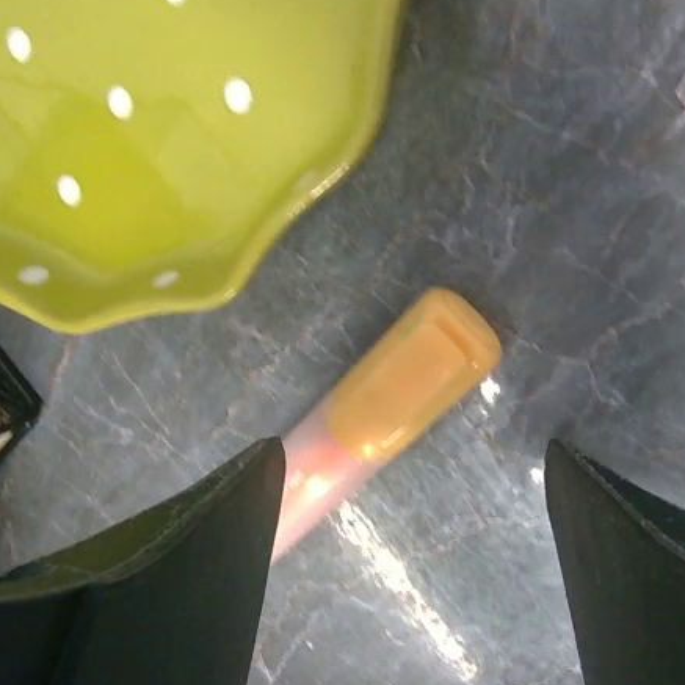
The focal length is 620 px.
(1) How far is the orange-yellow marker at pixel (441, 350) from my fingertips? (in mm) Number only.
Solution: 28
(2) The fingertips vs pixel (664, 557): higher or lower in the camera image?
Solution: higher
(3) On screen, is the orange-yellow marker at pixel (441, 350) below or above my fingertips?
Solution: above
